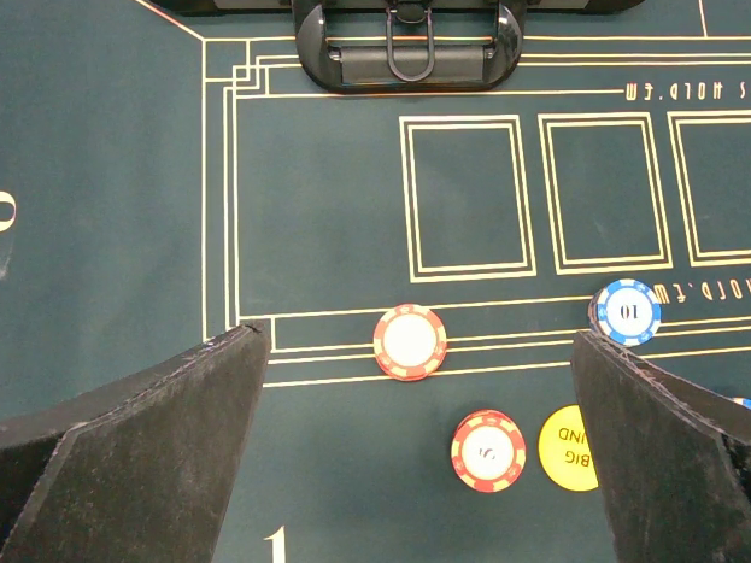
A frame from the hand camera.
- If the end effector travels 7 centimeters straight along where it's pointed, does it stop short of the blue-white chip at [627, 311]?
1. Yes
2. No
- 1
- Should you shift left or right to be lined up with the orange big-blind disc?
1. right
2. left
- 1
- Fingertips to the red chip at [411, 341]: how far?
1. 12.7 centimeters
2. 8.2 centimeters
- 1
